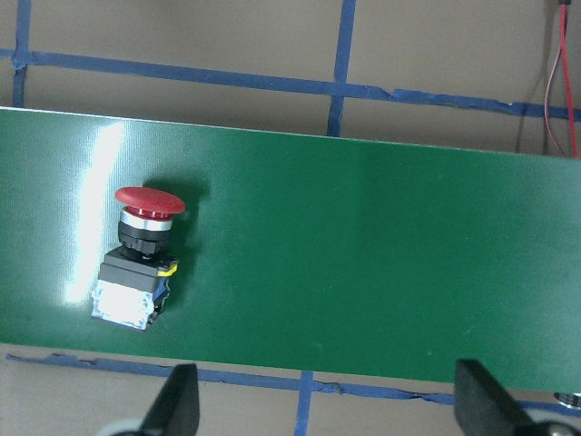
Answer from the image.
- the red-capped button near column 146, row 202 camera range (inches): 9
